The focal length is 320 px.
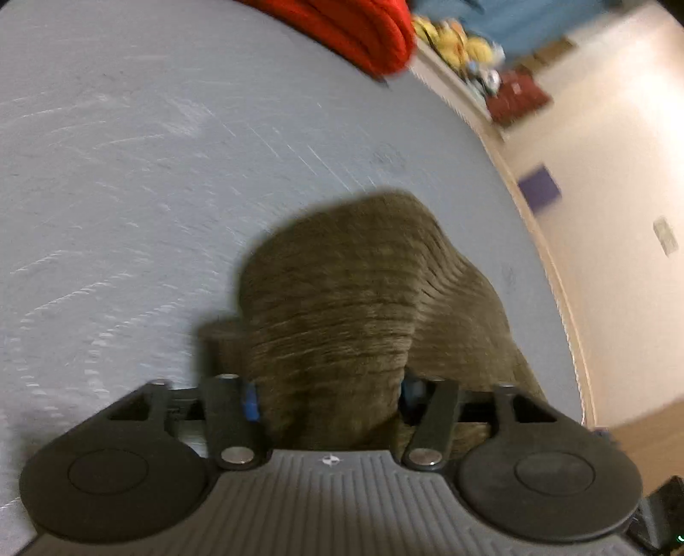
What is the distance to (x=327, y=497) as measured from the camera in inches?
1.98

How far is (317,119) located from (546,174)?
1438 mm

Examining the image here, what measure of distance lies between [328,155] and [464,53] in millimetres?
1434

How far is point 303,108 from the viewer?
0.356m

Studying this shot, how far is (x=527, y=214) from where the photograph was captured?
1.156 m

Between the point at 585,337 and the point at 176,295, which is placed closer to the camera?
the point at 176,295

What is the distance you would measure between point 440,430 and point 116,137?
0.261 metres

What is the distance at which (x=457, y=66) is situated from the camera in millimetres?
1193

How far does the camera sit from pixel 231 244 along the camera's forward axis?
20.8cm

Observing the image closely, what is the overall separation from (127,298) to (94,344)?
0.106ft

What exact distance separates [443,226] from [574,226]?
4.455 feet

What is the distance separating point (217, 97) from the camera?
266 mm

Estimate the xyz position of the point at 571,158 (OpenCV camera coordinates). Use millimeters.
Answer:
(1311, -687, 1291)

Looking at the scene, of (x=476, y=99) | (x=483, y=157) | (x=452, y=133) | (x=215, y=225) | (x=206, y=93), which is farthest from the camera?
(x=476, y=99)

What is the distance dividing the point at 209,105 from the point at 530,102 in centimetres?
163.0

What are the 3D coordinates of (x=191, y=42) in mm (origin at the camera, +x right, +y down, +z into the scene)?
(-178, -299, 281)

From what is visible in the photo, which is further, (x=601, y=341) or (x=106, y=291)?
(x=601, y=341)

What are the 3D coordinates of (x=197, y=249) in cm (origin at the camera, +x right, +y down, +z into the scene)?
(-8.7, -2.1, 18.9)

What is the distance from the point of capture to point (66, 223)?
5.33 inches

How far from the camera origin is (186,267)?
0.179 meters

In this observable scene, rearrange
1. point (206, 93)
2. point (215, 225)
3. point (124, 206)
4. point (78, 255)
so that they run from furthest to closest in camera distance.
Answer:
point (206, 93), point (215, 225), point (124, 206), point (78, 255)

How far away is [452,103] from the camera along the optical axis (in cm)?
126.9

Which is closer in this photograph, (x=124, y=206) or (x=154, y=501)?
(x=154, y=501)
